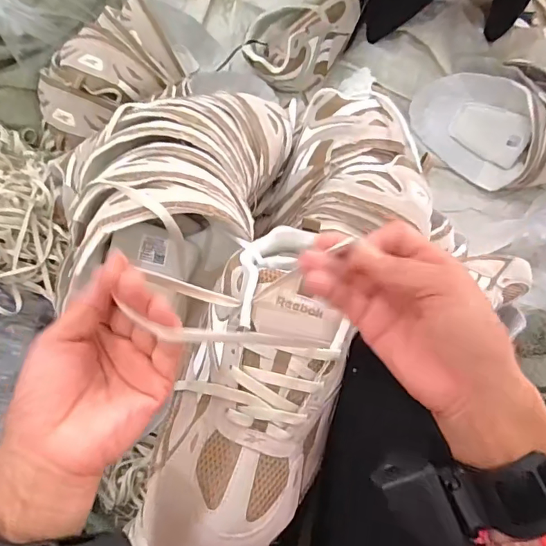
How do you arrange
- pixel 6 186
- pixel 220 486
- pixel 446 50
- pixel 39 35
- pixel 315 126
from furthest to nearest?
pixel 446 50 > pixel 39 35 > pixel 6 186 > pixel 315 126 > pixel 220 486

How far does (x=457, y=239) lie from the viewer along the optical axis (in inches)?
24.97

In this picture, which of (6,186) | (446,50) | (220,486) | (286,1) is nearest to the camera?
(220,486)

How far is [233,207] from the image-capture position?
414mm

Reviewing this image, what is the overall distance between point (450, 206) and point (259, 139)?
0.512m

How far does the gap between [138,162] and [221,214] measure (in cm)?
9.7

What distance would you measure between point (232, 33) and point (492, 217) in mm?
707

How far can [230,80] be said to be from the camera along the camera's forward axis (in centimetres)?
95.6

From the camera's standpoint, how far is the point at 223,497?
0.297 meters

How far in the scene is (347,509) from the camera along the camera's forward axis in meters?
0.395

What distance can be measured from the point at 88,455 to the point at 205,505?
0.318 feet

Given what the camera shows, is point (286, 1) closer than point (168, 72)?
No

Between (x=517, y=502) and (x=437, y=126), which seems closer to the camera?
(x=517, y=502)

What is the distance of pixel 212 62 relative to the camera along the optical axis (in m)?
1.043

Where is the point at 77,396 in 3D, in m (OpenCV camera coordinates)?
(-0.106, 0.067, 0.250)

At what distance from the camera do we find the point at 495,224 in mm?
884

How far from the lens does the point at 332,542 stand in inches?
15.31

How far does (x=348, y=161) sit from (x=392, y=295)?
0.853 ft

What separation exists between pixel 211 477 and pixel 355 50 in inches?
37.72

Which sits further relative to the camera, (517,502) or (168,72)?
(168,72)

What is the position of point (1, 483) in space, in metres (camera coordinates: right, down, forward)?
(-0.136, 0.105, 0.231)

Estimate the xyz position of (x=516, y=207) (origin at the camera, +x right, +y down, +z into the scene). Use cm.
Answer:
(45.7, -12.2, 87.1)

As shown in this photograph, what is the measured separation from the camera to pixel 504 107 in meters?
0.873
